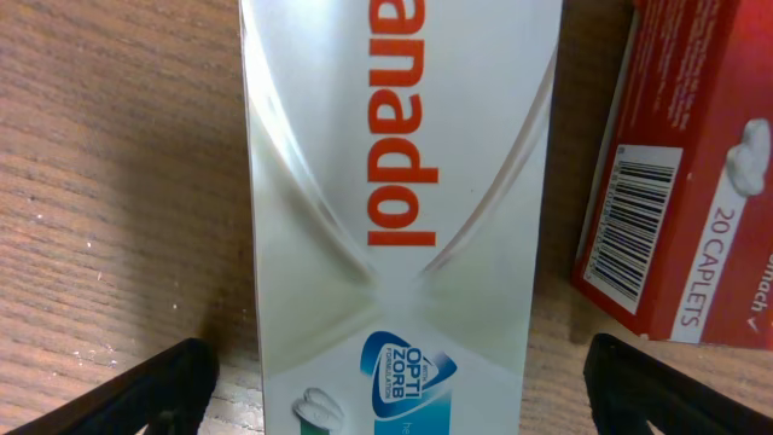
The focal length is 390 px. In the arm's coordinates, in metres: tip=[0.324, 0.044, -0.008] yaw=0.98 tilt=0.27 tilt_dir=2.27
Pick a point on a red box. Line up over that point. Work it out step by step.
Red box: pixel (674, 265)
Going straight down, the gripper lands at: (385, 357)
Error right in the image ≈ 0.049 m
Error up in the image ≈ 0.031 m
Image right, in the arm's axes = (cos(yaw), sin(yaw)) = (cos(0.98), sin(0.98)) = (0.557, 0.830)
Image up, in the arm's axes = (-sin(yaw), cos(yaw)) = (-0.830, 0.557)
Move = error right · image right + error up · image up = 0.049 · (0.557, 0.830) + 0.031 · (-0.830, 0.557) = (0.002, 0.058) m
Goal = tip + move = (0.324, 0.044) + (0.002, 0.058) = (0.326, 0.102) m
Length of the move = √(0.002² + 0.058²) = 0.058 m
Lined up to begin with (within 0.02 m)? 0.058 ≥ 0.02, so no
